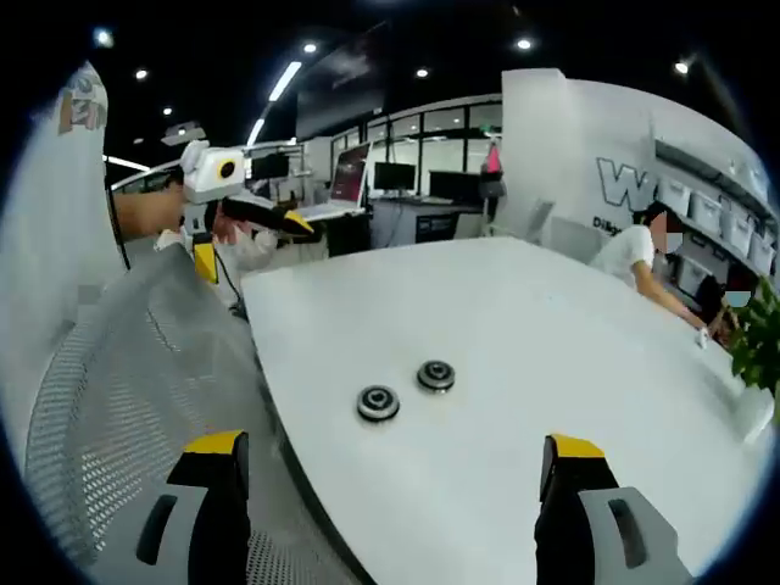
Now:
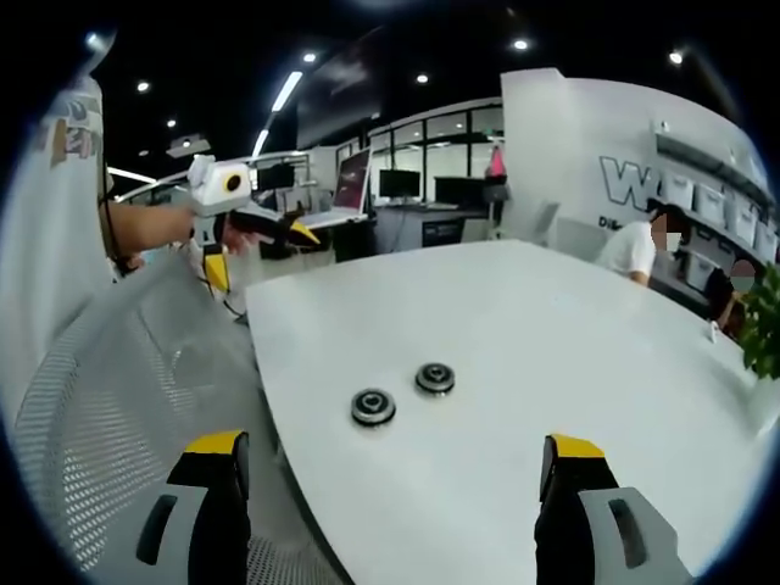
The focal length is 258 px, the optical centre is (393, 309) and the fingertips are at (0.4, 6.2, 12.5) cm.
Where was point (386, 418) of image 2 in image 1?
[391, 415]
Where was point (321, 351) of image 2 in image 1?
[322, 347]
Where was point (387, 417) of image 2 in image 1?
[391, 414]
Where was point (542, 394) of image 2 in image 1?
[538, 391]
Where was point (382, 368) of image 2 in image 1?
[383, 365]
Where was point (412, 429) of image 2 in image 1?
[415, 426]
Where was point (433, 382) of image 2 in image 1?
[434, 379]
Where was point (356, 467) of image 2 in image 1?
[363, 461]
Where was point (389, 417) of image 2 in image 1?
[393, 413]
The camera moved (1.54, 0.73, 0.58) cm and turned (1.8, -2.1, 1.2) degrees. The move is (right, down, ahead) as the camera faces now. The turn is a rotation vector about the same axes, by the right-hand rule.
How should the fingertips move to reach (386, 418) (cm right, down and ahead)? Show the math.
Same point in image 1: (391, 415)
Lens distortion: small
Without the rotation = (391, 415) rotated by (-1.8, 2.1, -1.2) degrees = (403, 425)
Disparity in x = 403 - 386 = 17 px
Pixels from centre = 403 - 393 = 10 px
Depth = (focal length * move right - pixels from centre * move ahead) / disparity = (258 * 1.54 - 10 * 0.58) / 17 = (397.32 - 5.8) / 17 = 391.52 / 17 = 23.0 cm
Right of the camera ≈ -0.6 cm
Down from the camera ≈ 10.4 cm
Offset = (right, down, depth) - fingertips = (-0.6, 10.4, 23.0) - (0.4, 6.2, 12.5) = (-1.0, 4.2, 10.5) cm
Would closing now pinch that exact spot? no
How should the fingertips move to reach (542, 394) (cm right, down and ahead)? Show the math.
Same point in image 1: (538, 391)
Lens distortion: large, but it mostly cancels out here
Without the rotation = (538, 391) rotated by (-1.8, 2.1, -1.2) degrees = (554, 399)
Disparity in x = 554 - 542 = 12 px
Pixels from centre = 554 - 393 = 161 px
Depth = (focal length * move right - pixels from centre * move ahead) / disparity = (258 * 1.54 - 161 * 0.58) / 12 = (397.32 - 93.38) / 12 = 303.94 / 12 = 25.3 cm
Right of the camera ≈ 17.5 cm
Down from the camera ≈ 9.9 cm
Offset = (right, down, depth) - fingertips = (17.5, 9.9, 25.3) - (0.4, 6.2, 12.5) = (17.1, 3.7, 12.8) cm
Would closing now pinch that exact spot? no
